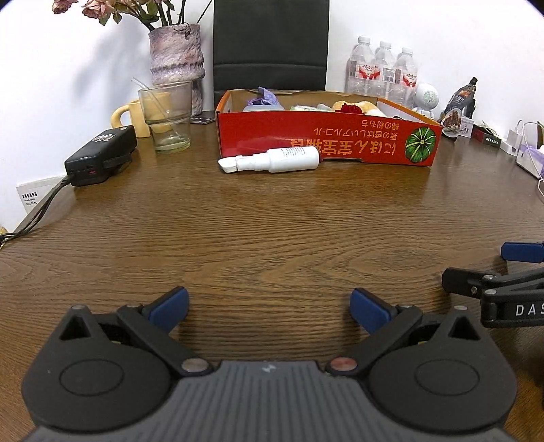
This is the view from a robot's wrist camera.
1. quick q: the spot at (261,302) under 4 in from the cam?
nope
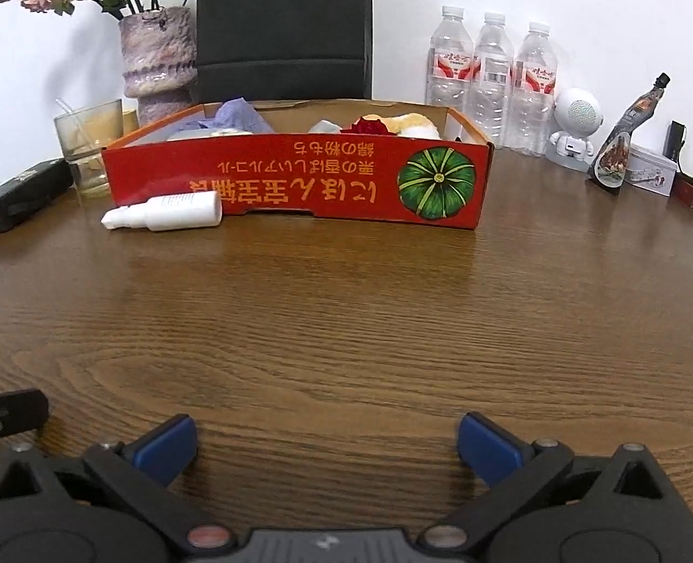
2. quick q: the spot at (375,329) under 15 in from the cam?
yep
